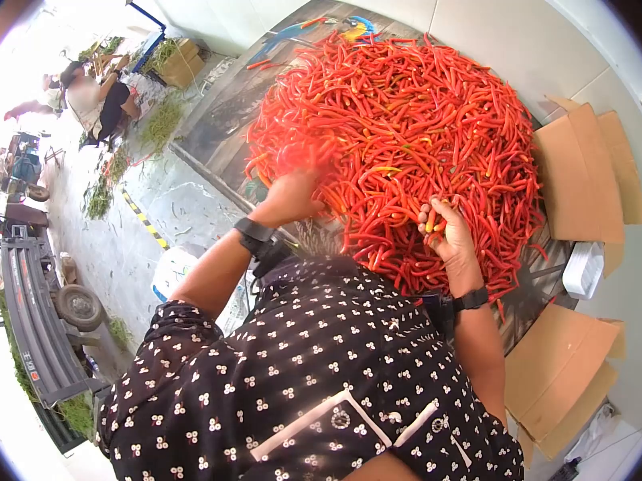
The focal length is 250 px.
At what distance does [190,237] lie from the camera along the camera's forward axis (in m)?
1.28

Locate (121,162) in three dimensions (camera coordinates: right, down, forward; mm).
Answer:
(-1579, -650, 1406)

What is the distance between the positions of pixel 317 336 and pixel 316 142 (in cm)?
37.7

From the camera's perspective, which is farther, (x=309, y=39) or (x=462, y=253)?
(x=309, y=39)

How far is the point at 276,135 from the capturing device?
0.49 m

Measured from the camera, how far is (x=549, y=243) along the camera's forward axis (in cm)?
41.9

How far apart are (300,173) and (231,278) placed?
0.663 ft

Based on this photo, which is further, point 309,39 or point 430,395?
point 309,39

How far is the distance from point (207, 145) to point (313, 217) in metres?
0.34

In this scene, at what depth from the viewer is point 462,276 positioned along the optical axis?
331mm

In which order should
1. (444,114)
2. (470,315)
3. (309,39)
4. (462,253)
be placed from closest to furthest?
(470,315), (462,253), (444,114), (309,39)

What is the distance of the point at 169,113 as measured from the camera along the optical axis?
4.461ft

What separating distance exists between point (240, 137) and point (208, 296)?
39.1cm

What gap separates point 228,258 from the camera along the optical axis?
1.041 feet

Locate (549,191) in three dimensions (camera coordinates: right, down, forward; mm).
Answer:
(538, -128, 384)

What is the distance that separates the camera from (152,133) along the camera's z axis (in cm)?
139.2

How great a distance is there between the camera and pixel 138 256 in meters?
1.35

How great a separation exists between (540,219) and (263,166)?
0.68 m

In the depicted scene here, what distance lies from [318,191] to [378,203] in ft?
0.38

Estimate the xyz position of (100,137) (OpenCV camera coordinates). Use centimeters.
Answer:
(-209.0, -103.3, 147.6)

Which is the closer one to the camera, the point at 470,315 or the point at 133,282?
the point at 470,315

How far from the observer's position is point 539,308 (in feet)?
1.37

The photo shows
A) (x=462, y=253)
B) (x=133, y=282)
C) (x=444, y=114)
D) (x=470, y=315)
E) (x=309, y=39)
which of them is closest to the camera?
(x=470, y=315)
